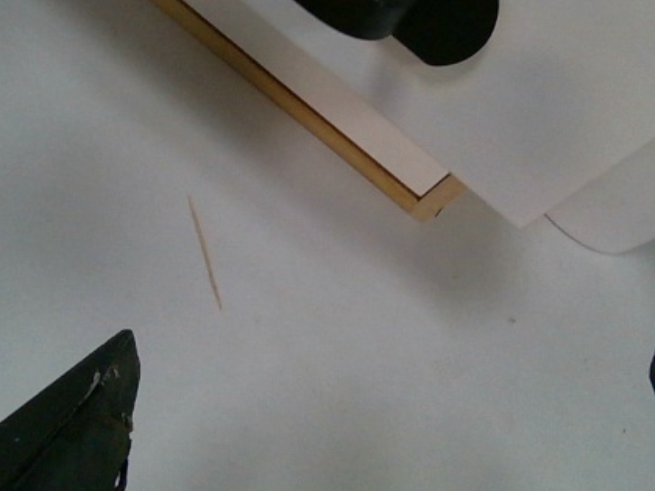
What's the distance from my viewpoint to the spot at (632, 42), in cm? 15 cm
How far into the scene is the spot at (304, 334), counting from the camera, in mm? 280 mm
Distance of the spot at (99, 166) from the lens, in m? 0.27 m
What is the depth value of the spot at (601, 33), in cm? 15 cm
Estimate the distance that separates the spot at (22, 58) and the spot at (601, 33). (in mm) 243 mm
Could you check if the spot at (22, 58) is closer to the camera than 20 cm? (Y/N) N
